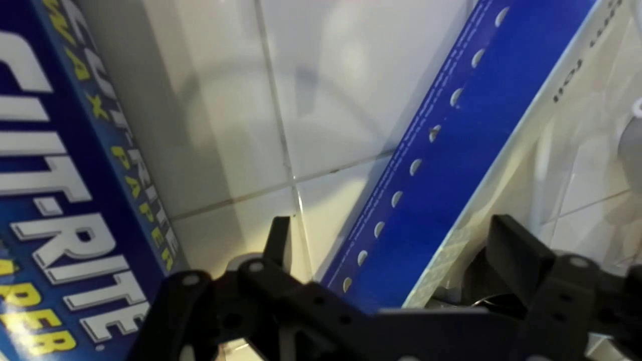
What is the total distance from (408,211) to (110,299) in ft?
0.459

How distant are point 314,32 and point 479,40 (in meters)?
0.082

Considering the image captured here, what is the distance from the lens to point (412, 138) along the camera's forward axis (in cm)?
20.9

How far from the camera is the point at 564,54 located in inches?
5.77

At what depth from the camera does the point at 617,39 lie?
0.246 metres

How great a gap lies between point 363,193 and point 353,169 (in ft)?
0.069

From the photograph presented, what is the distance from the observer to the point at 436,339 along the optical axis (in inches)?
3.39

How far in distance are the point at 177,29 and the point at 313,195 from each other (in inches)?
4.32

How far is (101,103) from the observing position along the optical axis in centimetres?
12.1

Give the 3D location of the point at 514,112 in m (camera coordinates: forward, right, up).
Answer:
(0.159, 0.082, 0.031)

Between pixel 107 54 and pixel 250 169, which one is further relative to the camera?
pixel 250 169

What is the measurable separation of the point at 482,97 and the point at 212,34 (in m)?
0.125

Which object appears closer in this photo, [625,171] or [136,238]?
[136,238]

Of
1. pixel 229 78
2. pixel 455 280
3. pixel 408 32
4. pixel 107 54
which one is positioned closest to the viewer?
pixel 107 54

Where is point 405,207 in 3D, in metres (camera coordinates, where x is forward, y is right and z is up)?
(0.199, 0.044, -0.013)

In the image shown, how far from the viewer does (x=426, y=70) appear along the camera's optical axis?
0.675 feet

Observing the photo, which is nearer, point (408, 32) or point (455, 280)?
point (408, 32)

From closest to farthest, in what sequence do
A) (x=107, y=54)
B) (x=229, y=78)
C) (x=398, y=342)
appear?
(x=398, y=342) < (x=107, y=54) < (x=229, y=78)

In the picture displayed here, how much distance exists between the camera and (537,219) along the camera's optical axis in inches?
12.16

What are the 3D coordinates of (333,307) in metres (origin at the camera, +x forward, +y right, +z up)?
(0.089, 0.002, -0.030)

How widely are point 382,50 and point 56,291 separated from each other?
170 millimetres

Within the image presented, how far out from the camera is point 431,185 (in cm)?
18.8

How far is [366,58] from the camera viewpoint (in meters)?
0.187
